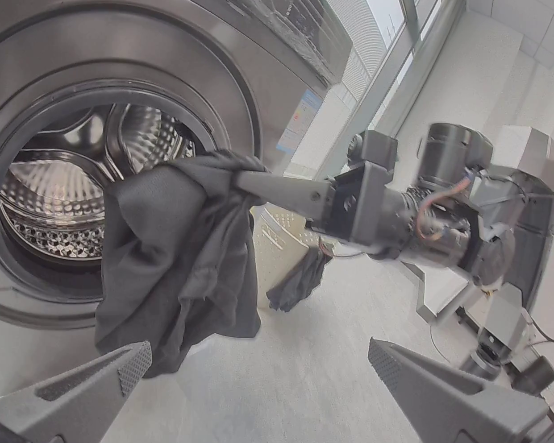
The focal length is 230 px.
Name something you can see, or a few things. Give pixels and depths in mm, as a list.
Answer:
- dark cloth [298,286]: 780 mm

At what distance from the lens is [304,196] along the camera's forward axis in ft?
0.545

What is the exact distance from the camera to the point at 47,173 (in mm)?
347

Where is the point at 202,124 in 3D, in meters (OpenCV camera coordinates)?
(-0.088, -0.118, 0.260)

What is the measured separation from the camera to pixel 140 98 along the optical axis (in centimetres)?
18.8

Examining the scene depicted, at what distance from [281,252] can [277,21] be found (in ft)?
2.154

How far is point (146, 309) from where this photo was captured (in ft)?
0.500

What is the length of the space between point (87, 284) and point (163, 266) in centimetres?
26.8

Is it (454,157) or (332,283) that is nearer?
(454,157)

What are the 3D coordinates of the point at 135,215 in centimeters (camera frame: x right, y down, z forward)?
(-8.7, -0.4, 12.7)

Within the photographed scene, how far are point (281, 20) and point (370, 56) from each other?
1.775 metres

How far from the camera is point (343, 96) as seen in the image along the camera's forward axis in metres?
1.629

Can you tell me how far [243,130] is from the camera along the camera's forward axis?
31.6cm

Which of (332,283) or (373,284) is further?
(373,284)

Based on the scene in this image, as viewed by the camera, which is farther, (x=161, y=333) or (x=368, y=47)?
(x=368, y=47)

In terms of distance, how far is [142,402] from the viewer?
406 mm

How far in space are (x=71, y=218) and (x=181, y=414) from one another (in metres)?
0.549

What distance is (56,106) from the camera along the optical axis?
0.131m
